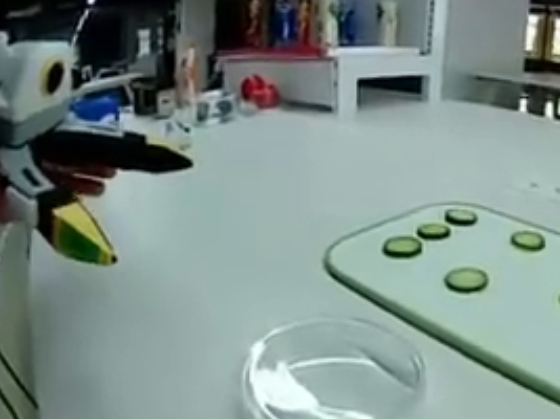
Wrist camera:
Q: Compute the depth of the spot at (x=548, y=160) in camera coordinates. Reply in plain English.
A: In this image, the depth of the spot at (x=548, y=160) is roughly 63.7 cm.
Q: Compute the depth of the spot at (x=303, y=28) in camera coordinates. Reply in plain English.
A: In this image, the depth of the spot at (x=303, y=28) is roughly 128.5 cm.
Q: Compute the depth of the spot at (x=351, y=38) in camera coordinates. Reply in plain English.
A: In this image, the depth of the spot at (x=351, y=38) is roughly 140.8 cm.
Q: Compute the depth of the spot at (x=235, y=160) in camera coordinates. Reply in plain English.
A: In this image, the depth of the spot at (x=235, y=160) is roughly 75.2 cm.
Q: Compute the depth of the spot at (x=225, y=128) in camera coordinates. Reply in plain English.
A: In this image, the depth of the spot at (x=225, y=128) is roughly 103.7 cm.
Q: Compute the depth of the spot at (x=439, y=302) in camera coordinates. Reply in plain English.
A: In this image, the depth of the spot at (x=439, y=302) is roughly 29.7 cm.
